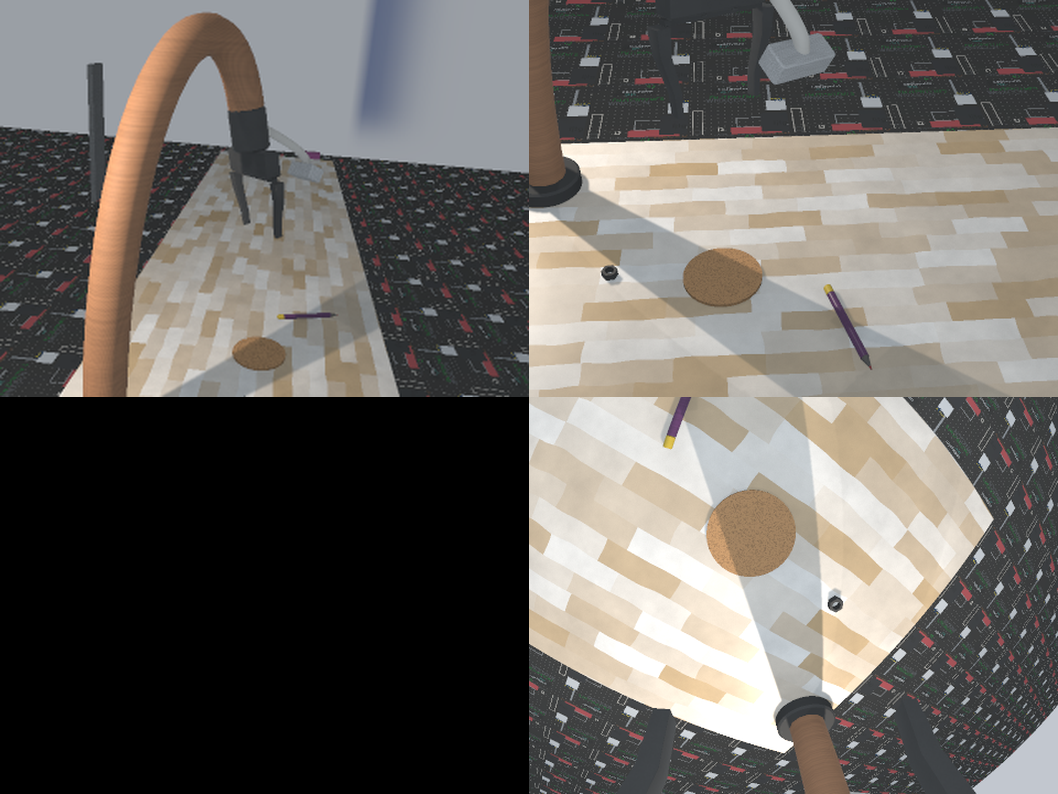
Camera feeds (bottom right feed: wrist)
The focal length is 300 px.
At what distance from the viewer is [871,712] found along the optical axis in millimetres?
1505

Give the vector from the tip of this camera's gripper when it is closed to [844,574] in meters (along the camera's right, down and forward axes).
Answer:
(0.060, -0.067, 0.240)

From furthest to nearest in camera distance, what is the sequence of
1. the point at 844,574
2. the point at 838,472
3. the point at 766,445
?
the point at 844,574
the point at 838,472
the point at 766,445

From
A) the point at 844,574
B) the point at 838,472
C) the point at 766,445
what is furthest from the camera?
the point at 844,574

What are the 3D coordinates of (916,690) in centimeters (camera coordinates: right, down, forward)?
(69.0, 51.6, 151.9)

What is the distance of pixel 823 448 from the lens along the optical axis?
0.274m

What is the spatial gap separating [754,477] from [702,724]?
346 millimetres

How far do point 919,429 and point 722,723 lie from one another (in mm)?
465

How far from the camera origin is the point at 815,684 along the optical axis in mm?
409

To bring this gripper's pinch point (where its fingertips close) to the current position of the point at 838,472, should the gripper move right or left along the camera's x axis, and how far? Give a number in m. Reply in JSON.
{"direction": "right", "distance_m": 0.048}

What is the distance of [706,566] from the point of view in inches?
11.81

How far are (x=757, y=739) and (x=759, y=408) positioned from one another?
452 millimetres

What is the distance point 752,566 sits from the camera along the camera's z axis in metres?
0.307

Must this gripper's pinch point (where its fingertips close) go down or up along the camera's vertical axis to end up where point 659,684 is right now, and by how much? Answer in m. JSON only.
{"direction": "down", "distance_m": 0.075}

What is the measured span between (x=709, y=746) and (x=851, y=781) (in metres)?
1.154

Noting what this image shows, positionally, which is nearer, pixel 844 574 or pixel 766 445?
pixel 766 445

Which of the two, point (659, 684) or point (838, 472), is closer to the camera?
point (838, 472)

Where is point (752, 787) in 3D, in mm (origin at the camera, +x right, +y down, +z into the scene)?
(-237, 1236, 1640)

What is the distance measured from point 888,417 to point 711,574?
0.255 m

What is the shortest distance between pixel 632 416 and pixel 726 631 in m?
0.254

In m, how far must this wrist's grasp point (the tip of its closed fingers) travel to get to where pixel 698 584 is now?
0.234

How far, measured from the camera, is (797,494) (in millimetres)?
289

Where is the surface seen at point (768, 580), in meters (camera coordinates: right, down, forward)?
(-0.027, -0.016, 0.323)

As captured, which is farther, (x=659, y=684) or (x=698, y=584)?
(x=659, y=684)

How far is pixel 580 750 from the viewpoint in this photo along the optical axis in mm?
1220

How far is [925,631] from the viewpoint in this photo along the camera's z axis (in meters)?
1.328

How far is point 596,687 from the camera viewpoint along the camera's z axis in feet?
3.495
